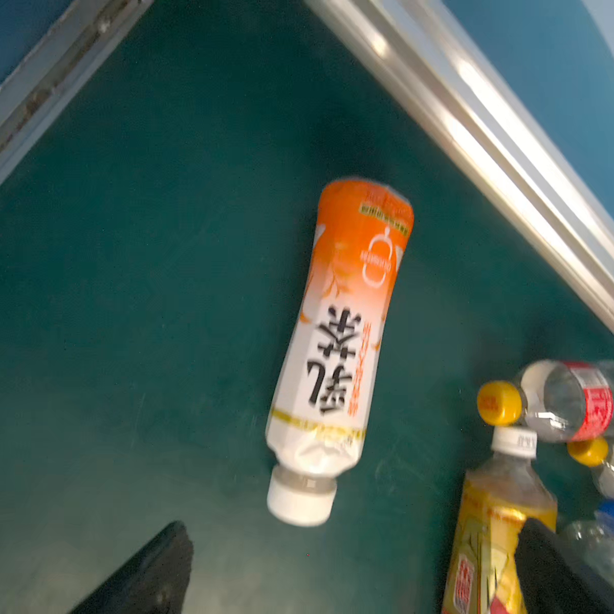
<question>Which way in the image would the blue cap at (x=612, y=508) need to slide to cover the yellow cap at (x=500, y=399), right or left?</question>
<answer>Left.</answer>
<question>Would lifting the blue cap at (x=612, y=508) straight up in the picture leave it on the right side of the image?</question>
<answer>Yes.</answer>
